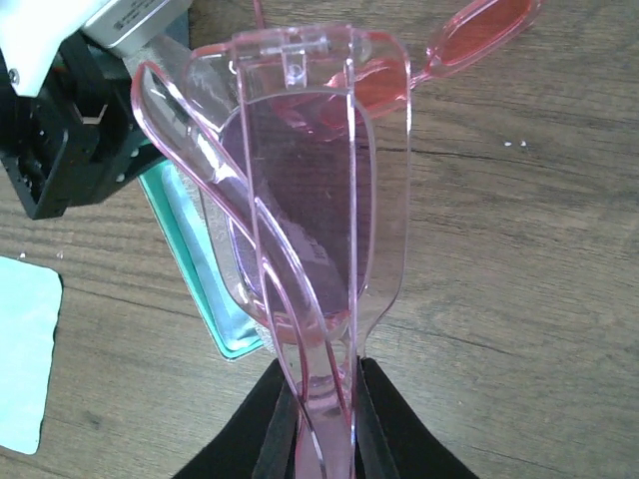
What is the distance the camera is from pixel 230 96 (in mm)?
80

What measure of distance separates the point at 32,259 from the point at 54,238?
2.6 centimetres

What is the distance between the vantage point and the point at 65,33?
14.4 centimetres

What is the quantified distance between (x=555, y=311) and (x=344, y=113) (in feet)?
0.64

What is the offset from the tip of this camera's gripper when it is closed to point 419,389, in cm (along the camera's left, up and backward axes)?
(-5.9, -5.4, -13.3)

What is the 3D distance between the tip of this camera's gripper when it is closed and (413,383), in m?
0.15

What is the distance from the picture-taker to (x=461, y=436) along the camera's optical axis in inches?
8.78

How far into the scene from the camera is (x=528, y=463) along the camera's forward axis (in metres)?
0.21

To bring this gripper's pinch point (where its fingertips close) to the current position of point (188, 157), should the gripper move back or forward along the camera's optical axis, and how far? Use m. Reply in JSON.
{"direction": "back", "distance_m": 0.017}

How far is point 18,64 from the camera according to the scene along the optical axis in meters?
0.15

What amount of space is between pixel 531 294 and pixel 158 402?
0.812 feet

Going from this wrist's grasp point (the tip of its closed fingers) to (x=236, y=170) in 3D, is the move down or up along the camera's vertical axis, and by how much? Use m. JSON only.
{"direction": "up", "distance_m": 0.048}

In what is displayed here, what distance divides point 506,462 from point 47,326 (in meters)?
0.32

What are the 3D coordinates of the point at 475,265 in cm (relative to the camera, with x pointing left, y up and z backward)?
(-9.0, -1.5, -22.1)

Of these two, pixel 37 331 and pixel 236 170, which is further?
pixel 37 331

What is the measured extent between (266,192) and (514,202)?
18.2 centimetres

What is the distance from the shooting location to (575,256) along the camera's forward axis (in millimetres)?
210

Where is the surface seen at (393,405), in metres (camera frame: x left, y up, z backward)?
(-0.013, -0.029, -0.068)

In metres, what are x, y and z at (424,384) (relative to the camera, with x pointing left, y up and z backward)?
(-0.063, -0.085, -0.227)

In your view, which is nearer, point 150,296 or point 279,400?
point 279,400

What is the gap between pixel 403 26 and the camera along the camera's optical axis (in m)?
0.23

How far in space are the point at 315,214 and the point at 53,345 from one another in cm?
29.2

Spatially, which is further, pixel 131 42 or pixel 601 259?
pixel 601 259

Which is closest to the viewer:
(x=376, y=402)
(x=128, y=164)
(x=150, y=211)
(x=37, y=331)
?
(x=376, y=402)

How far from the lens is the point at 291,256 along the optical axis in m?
0.08

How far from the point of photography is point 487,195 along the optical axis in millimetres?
219

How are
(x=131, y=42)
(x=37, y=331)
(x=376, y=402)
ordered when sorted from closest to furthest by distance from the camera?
(x=376, y=402) → (x=131, y=42) → (x=37, y=331)
